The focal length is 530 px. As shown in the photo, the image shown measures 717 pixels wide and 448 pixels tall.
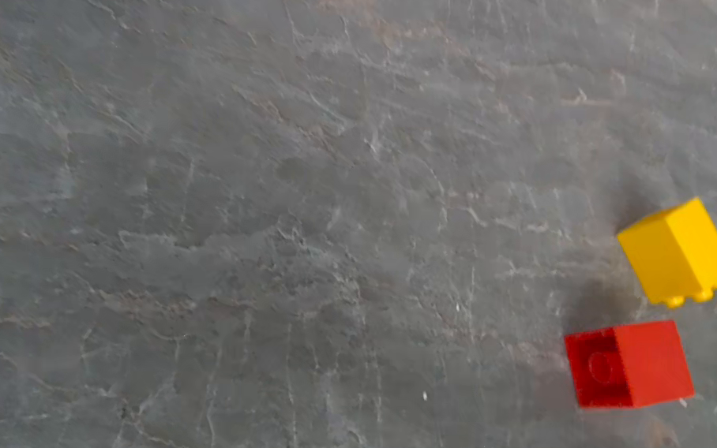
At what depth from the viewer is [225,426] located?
0.193 metres

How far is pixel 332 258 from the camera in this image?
0.226 meters

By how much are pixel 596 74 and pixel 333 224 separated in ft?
0.673

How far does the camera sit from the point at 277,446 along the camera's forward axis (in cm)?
19.8

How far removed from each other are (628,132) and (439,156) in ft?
0.463

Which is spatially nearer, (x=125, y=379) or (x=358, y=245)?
(x=125, y=379)

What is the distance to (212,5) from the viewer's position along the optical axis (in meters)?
0.236

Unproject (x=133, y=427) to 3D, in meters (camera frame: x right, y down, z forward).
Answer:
(-0.076, 0.064, 0.182)

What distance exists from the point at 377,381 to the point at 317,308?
3.7cm

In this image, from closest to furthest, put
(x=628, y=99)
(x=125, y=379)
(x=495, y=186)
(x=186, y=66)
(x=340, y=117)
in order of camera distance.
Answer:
1. (x=125, y=379)
2. (x=186, y=66)
3. (x=340, y=117)
4. (x=495, y=186)
5. (x=628, y=99)

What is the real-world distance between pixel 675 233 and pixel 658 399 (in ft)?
0.263

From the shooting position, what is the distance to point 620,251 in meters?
0.293

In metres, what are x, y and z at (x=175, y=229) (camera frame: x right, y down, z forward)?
(-0.070, 0.002, 0.204)

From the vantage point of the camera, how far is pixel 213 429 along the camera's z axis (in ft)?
0.628

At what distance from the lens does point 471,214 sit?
260mm

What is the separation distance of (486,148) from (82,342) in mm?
200

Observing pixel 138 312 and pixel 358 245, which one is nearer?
pixel 138 312

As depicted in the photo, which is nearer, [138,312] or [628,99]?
[138,312]

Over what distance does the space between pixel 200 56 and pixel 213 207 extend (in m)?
0.065

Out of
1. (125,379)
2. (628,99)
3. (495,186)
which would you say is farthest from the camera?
(628,99)

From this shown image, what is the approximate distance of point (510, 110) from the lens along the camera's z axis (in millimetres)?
290

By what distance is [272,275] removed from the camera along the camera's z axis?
0.702 ft

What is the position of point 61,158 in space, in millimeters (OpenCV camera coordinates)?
(-110, -23, 195)
